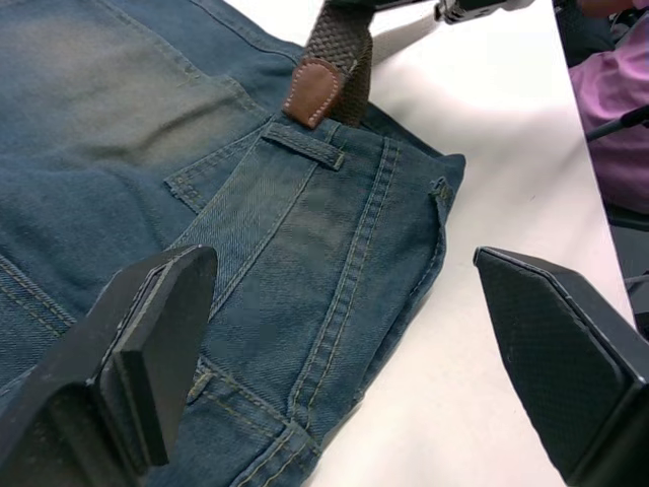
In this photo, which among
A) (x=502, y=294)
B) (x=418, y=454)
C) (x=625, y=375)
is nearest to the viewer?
(x=625, y=375)

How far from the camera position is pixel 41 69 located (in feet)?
0.71

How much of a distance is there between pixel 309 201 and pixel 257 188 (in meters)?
0.03

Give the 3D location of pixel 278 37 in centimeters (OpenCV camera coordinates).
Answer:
(-3.0, -13.7, 26.5)

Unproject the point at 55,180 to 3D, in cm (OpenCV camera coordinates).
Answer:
(-11.5, -2.7, 17.0)

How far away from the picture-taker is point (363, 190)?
0.676 ft

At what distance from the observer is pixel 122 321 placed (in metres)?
0.06

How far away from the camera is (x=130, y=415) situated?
0.205ft

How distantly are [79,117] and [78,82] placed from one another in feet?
0.09

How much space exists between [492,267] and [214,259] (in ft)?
0.23

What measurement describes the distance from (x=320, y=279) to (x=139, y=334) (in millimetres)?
123

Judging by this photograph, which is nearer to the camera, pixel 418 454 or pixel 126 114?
pixel 418 454

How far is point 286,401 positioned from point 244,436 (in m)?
0.02

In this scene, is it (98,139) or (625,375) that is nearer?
(625,375)

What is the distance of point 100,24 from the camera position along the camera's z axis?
0.24m

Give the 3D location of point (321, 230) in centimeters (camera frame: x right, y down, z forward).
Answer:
(-0.1, -0.6, 19.4)

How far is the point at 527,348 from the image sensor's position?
3.16 inches

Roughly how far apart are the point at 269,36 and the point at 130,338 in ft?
0.81

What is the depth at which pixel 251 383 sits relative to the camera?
0.507ft

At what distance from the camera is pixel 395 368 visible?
0.17 meters

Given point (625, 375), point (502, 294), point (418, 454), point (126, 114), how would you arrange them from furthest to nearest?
point (126, 114) > point (418, 454) > point (502, 294) > point (625, 375)

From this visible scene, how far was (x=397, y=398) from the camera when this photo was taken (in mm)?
169
